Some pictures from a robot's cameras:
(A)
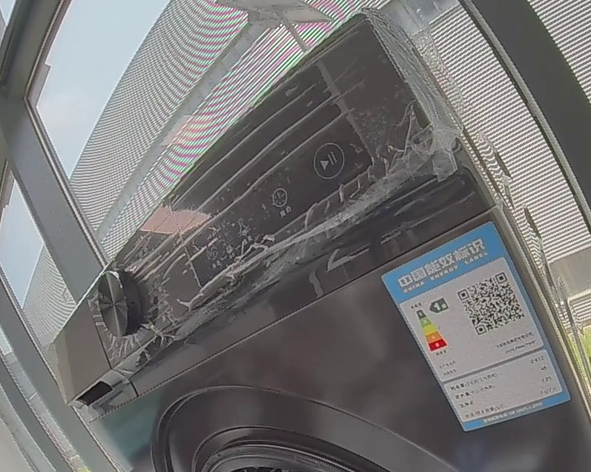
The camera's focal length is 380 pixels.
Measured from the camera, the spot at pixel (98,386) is 16.2 inches away.
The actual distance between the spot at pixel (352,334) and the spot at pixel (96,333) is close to 11.8 inches.
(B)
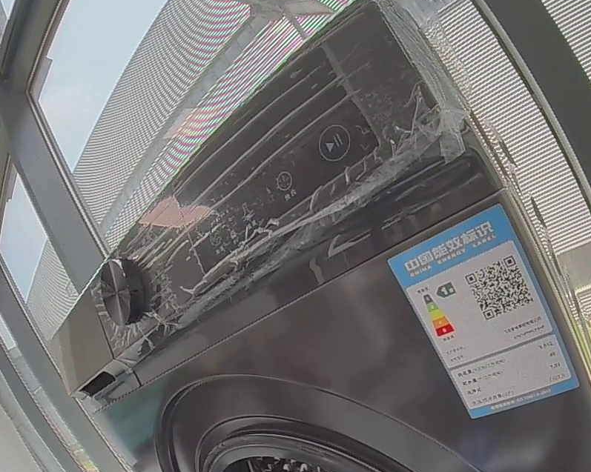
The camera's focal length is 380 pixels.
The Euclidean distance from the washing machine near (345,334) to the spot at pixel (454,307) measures 2.8 inches.
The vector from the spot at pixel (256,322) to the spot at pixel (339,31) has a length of 7.4 inches.
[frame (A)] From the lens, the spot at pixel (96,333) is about 15.2 inches away.
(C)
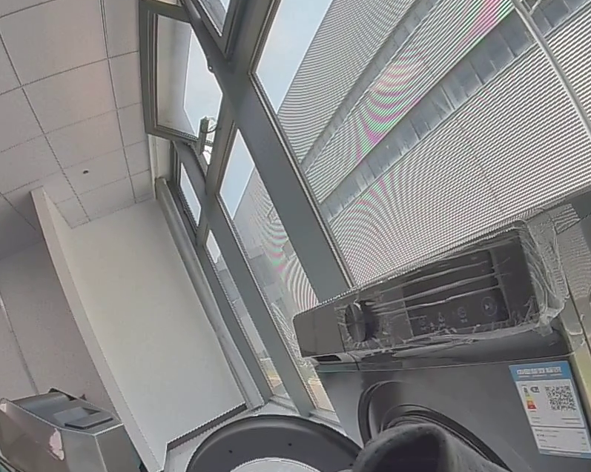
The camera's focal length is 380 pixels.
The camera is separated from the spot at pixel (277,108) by 74.0 inches.
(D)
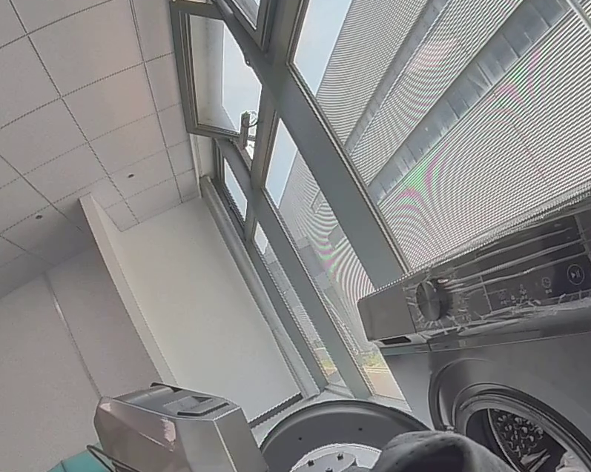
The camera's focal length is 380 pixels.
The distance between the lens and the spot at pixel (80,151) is 128.9 inches.
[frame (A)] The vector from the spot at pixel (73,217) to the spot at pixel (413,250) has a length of 61.8 inches.
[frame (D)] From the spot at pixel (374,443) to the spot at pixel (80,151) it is 139.1 inches.
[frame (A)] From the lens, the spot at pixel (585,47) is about 18.3 inches away.
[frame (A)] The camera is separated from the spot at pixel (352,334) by 8.9 inches.
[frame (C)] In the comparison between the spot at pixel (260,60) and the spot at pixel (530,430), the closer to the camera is the spot at pixel (530,430).
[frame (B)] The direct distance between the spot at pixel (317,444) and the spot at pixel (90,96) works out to 55.8 inches.
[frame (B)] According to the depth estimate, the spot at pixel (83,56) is 50.4 inches from the camera.
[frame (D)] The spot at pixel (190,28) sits 95.4 inches from the camera.
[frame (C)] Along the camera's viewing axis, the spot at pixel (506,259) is 12.0 inches out.
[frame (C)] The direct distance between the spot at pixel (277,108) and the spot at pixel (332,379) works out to 58.5 inches.
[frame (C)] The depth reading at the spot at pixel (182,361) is 172.8 inches.
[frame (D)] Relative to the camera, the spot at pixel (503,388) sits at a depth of 18.0 inches.
